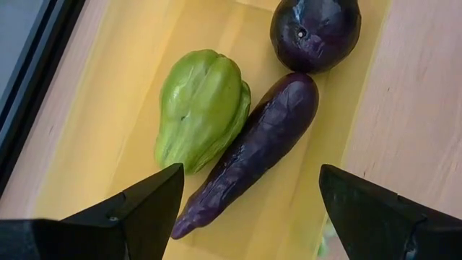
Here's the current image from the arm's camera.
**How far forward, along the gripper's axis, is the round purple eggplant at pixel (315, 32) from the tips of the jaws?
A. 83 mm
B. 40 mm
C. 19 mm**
A. 83 mm

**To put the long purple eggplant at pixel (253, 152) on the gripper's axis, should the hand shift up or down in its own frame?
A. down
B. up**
A. down

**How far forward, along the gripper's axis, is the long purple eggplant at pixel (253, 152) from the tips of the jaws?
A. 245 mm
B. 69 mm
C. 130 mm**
B. 69 mm

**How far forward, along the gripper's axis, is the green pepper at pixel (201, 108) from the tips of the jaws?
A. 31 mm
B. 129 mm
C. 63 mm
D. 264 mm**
C. 63 mm

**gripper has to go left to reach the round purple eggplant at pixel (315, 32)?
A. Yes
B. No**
B. No

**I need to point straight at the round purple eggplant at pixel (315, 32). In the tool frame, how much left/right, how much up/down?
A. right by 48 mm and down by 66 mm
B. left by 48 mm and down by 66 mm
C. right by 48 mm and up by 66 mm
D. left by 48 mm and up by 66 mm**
C. right by 48 mm and up by 66 mm

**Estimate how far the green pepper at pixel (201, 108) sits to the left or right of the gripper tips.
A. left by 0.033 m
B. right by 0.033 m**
A. left by 0.033 m

